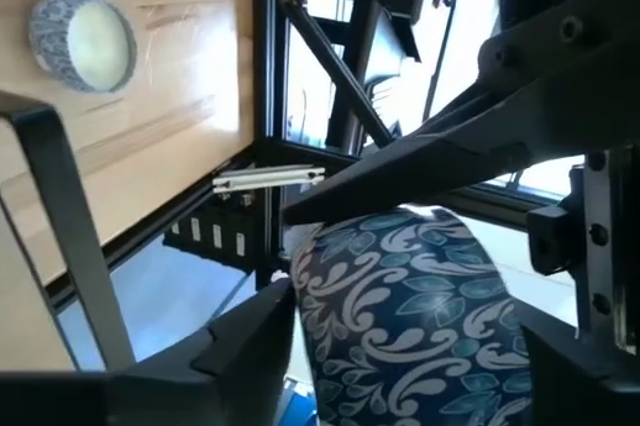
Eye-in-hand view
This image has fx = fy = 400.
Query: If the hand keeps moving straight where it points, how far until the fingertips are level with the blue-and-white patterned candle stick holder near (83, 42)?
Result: 17.9 cm
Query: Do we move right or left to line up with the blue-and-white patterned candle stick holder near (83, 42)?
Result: left
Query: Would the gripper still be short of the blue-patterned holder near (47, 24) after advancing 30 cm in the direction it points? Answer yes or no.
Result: no
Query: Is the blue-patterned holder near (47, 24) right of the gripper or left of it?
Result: left
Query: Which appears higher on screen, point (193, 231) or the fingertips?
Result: point (193, 231)
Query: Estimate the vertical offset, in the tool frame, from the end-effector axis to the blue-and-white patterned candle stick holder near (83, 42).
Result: 7.9 cm up
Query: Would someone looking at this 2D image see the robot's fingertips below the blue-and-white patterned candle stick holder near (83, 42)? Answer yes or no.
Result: yes
